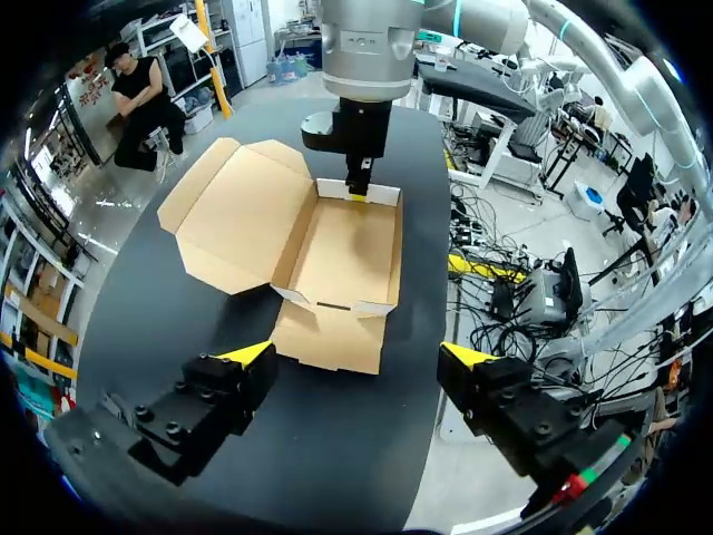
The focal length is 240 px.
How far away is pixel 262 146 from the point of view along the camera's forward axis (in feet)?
1.069

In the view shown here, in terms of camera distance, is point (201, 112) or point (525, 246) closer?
point (525, 246)

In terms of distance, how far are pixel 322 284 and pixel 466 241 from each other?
1.158 m

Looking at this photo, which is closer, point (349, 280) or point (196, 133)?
point (349, 280)

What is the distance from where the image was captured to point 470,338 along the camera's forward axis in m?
0.929

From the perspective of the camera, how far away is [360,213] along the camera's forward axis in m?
0.378

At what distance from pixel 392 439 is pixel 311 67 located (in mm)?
4791

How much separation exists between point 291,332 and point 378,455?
0.189 m

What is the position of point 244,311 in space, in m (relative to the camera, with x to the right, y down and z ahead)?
(-0.156, 0.068, 0.290)

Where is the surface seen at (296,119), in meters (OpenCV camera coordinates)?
(-0.172, -0.397, 0.558)

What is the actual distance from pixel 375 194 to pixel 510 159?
1.596 metres

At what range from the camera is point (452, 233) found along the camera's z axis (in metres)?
1.269

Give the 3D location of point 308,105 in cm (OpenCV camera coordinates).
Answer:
(-15.9, -49.4, 61.3)

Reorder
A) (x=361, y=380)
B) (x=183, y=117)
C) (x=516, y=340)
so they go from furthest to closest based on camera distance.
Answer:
(x=183, y=117)
(x=516, y=340)
(x=361, y=380)

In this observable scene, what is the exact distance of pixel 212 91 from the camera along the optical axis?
2142 millimetres

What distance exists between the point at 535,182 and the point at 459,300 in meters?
1.326

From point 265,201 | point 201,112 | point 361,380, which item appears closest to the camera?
point 361,380

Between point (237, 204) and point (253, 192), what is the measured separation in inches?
1.22

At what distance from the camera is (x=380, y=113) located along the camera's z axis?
0.220 m

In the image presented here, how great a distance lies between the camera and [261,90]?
263.2 cm

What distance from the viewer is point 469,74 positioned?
1066 millimetres

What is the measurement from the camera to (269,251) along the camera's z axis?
0.284 m

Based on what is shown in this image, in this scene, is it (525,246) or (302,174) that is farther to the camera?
(525,246)
